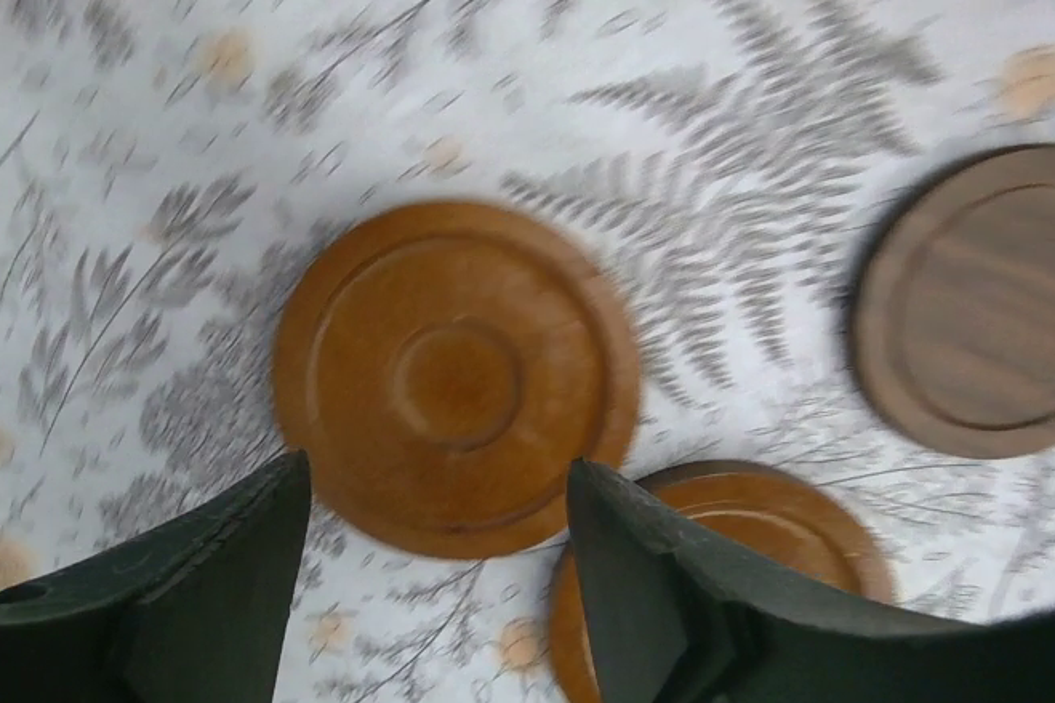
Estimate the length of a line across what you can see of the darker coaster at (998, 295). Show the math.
Real size ≈ 8.8 cm
Edges: (982, 152), (982, 458)
Size in the image = 458 - 152 = 306 px
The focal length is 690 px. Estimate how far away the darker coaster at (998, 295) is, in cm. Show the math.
Depth = focal length × real size / size in the image = 690 × 8.8 / 306 = 19.8 cm
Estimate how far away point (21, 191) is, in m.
0.204
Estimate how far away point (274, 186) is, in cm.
20.1
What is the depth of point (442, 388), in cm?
20.7
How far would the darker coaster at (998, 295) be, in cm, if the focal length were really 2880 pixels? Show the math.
Depth = focal length × real size / size in the image = 2880 × 8.8 / 306 = 82.8 cm
